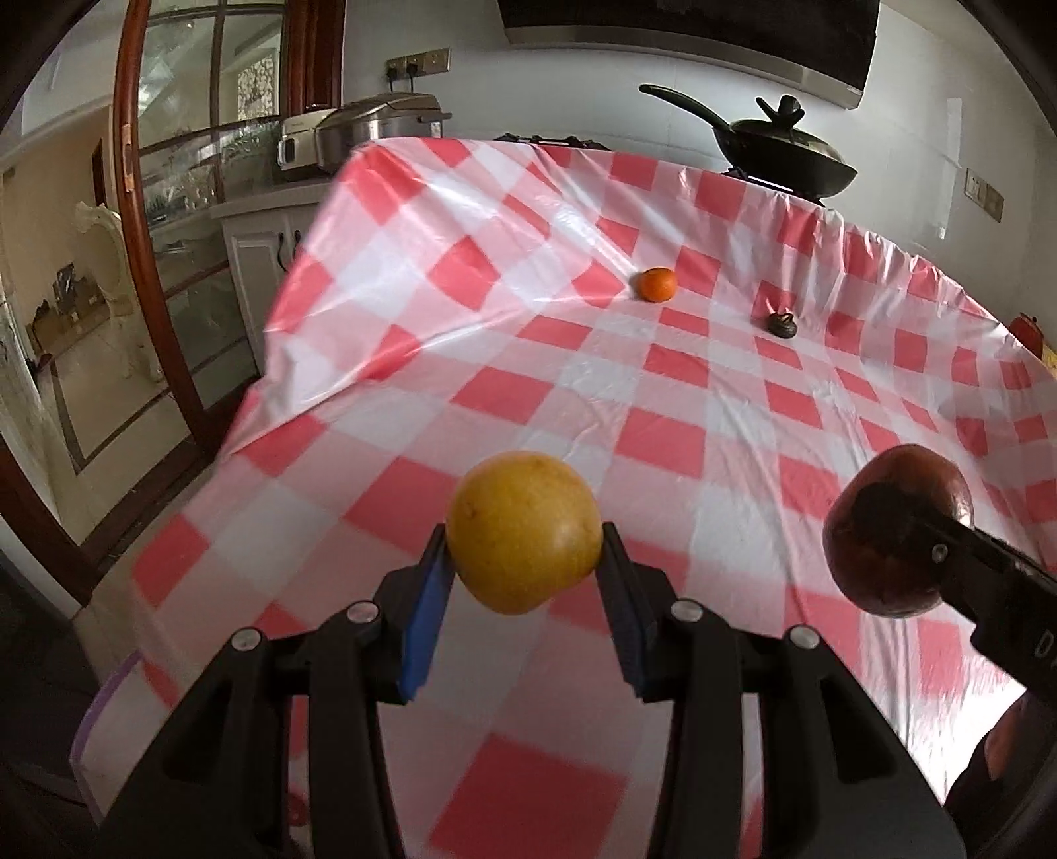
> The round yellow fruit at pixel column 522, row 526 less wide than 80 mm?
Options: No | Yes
Yes
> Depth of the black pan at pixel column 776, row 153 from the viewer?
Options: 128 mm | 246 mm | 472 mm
472 mm
